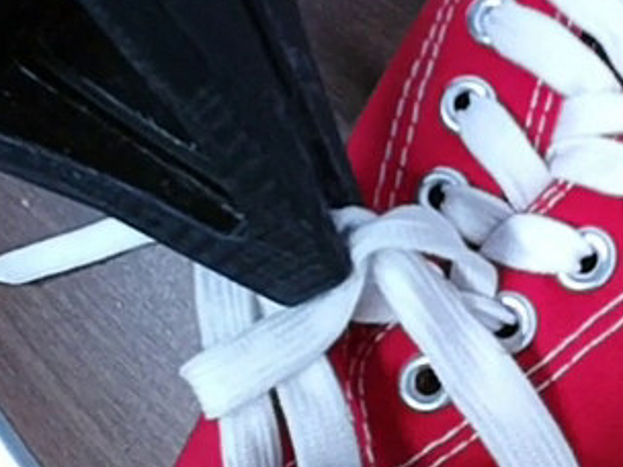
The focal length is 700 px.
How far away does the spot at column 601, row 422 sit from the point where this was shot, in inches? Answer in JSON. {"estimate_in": 4}
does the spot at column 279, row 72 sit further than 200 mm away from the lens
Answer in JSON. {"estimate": false}
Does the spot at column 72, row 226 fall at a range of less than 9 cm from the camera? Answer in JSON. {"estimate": false}
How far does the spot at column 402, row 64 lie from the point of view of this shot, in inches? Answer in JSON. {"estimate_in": 5}
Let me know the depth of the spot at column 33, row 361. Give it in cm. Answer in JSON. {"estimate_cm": 20}
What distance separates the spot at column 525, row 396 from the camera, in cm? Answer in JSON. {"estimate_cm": 9}
